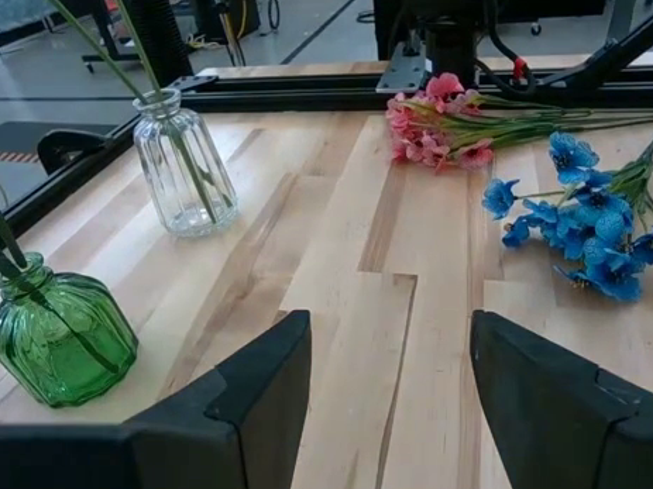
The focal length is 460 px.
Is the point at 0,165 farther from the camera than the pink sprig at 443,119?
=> yes
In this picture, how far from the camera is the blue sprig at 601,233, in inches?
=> 10 inches
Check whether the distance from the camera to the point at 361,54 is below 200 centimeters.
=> no
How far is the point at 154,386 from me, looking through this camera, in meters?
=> 0.27 meters
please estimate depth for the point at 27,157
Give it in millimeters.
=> 2699 millimeters
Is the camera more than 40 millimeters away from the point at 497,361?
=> yes
